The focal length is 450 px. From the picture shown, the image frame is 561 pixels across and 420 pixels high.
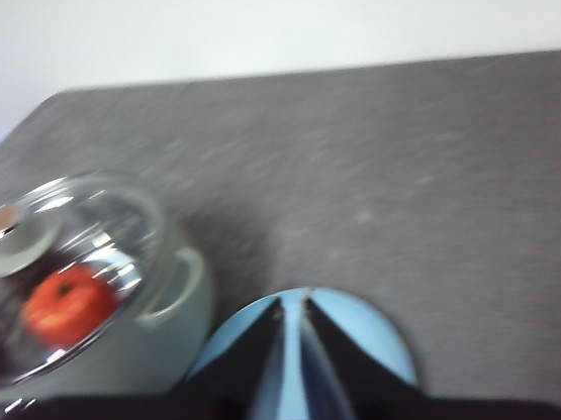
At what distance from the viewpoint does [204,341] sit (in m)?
0.443

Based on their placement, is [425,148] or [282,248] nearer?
[282,248]

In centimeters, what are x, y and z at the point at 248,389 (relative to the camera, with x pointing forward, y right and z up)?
(8.0, -0.6, -3.2)

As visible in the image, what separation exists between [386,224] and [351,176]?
0.322 ft

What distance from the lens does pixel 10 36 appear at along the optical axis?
963 millimetres

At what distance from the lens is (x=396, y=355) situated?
387 mm

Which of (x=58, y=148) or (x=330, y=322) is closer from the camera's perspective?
(x=330, y=322)

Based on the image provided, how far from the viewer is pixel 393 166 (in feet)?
1.895

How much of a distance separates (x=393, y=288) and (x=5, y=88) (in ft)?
3.405

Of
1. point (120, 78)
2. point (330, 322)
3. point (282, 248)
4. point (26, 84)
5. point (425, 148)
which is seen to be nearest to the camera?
point (330, 322)

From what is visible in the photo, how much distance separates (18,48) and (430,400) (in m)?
1.142

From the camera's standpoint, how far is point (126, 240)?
519mm

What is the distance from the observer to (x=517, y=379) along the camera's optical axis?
0.365m

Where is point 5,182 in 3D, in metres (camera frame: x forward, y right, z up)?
(0.820, -0.482, 0.049)

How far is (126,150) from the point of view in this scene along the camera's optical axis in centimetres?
78.4

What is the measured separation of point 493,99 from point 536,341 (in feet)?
1.172

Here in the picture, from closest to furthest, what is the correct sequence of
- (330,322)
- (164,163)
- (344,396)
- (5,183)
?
1. (344,396)
2. (330,322)
3. (164,163)
4. (5,183)

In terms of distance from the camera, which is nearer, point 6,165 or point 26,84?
point 6,165

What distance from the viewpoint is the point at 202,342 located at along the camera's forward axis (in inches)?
17.32

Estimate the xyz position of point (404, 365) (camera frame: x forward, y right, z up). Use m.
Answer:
(0.375, 0.104, -0.130)

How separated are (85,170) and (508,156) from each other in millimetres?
641

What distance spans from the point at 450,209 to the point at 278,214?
0.672 feet

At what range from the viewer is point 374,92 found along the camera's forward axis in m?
0.705
